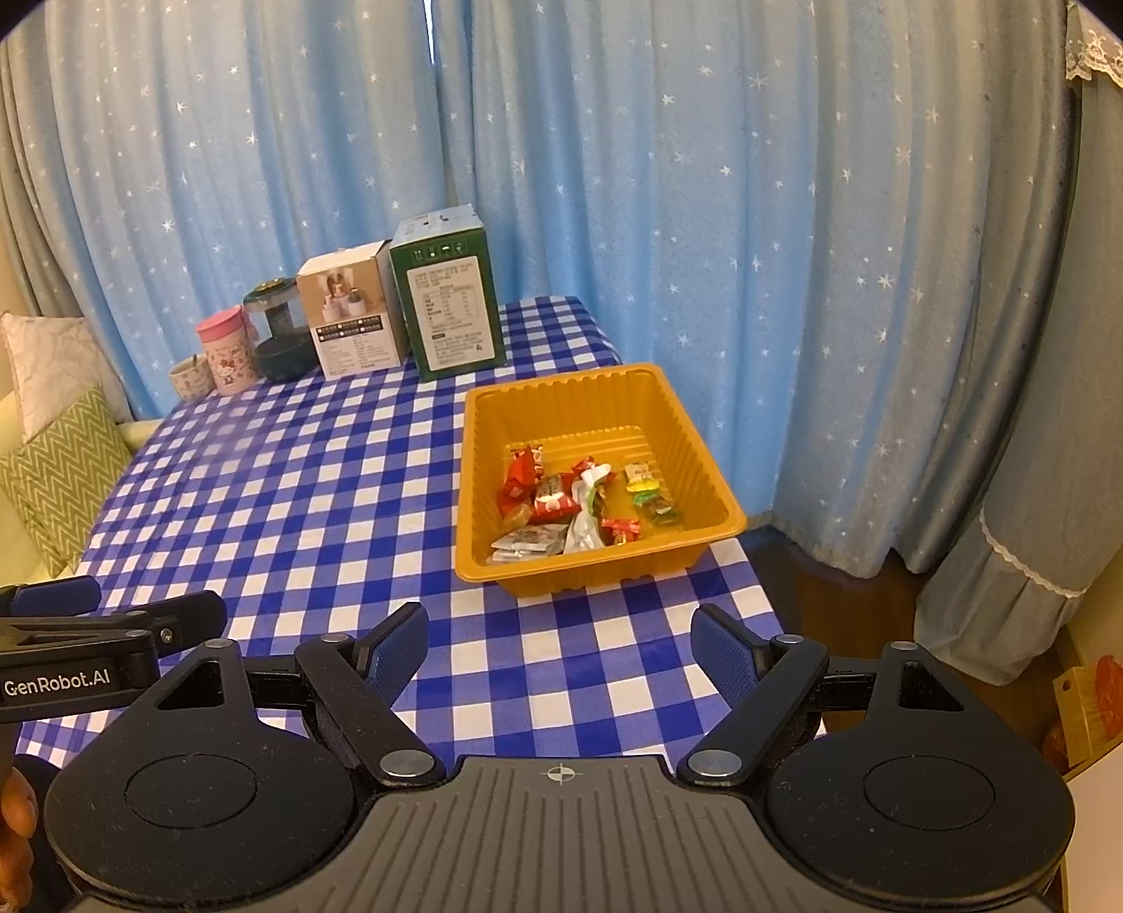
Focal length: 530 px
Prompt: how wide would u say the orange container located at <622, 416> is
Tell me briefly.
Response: 0.212m wide.

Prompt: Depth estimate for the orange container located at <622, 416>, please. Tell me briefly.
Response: Estimated at 0.579m.

